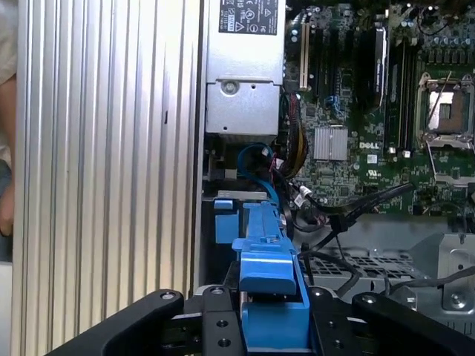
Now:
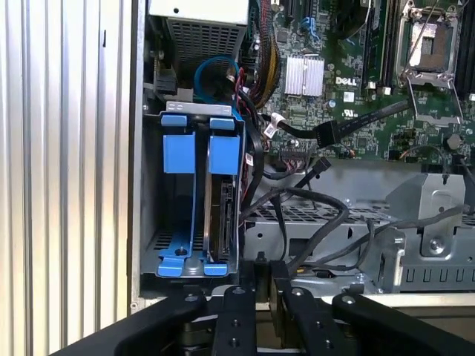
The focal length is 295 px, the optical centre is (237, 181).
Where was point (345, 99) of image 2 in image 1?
[369, 161]
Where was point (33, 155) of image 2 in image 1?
[110, 211]
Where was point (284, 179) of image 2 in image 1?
[314, 232]
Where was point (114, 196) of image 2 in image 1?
[171, 244]
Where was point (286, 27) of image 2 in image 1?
[314, 103]
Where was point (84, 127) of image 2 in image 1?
[149, 188]
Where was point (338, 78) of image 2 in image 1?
[361, 143]
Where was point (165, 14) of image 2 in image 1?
[218, 131]
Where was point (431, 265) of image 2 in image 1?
[454, 319]
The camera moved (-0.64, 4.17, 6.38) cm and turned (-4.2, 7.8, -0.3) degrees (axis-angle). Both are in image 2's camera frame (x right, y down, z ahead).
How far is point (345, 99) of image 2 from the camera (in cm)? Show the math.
In image 1: (369, 161)
Lens distortion: small
Corrected for the turn = (369, 161) rotated by (4.2, -7.8, 0.3) degrees = (324, 141)
Shift in y = 141 - 99 = 42 px
Pixels from centre = 141 - 181 = -40 px
Depth = (focal length × move down - pixels from centre × move ahead) / shift = (295 × 4.17 - (-40) × 6.38) / 42 = (1230.15 - (-255.2)) / 42 = 1485.35 / 42 = 35.4 cm
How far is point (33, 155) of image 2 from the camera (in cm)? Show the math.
In image 1: (110, 211)
Lens distortion: small
Corrected for the turn = (110, 211) rotated by (4.2, -7.8, 0.3) degrees = (60, 190)
Shift in y = 190 - 155 = 35 px
Pixels from centre = 190 - 181 = 9 px
Depth = (focal length × move down - pixels from centre × move ahead) / shift = (295 × 4.17 - 9 × 6.38) / 35 = (1230.15 - 57.42) / 35 = 1172.73 / 35 = 33.5 cm
